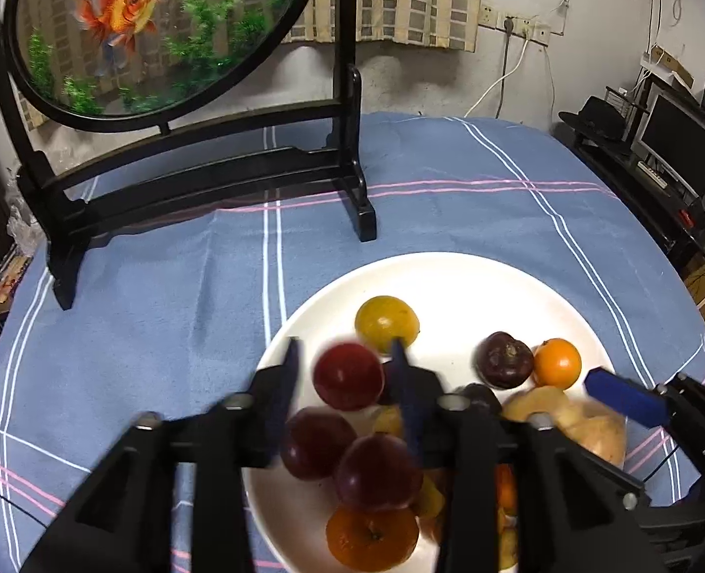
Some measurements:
I'd like the distance from the camera to point (510,155). Tell me briefly.
Point (510,155) sits 363 mm from the camera.
In the actual world, point (383,516) is how far from point (366,48)? Answer in a sentence.
Point (366,48) lies at a distance from point (383,516) of about 977 mm.
Estimate depth: point (181,406). Tell me briefly.
Point (181,406) has a depth from the camera of 175 mm.
Please determine whether point (246,208) is closer to the camera than point (383,516). Return a boolean.
false
From the camera, how far is point (430,108)? Tell me briefly.
Point (430,108) lies at roughly 862 mm from the camera.
Any idea how far point (430,108) is from point (536,352)? Answer in a sentence.
A straight line from point (430,108) to point (536,352) would be 940 mm long.
Point (536,352) and point (366,48): how much farther off is the second one? Answer in a sentence.
The depth offset of point (366,48) relative to point (536,352) is 501 mm.
Estimate the real-world distance between point (246,208) and point (181,406). Tell me briefly.
Straight-line distance, point (246,208) to point (181,406): 211 mm.
